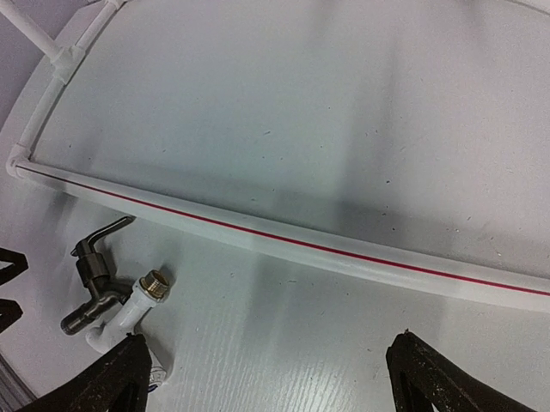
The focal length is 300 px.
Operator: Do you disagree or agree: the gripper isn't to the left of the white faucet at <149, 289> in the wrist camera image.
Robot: Agree.
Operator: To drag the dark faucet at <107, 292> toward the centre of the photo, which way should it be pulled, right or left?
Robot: Right.
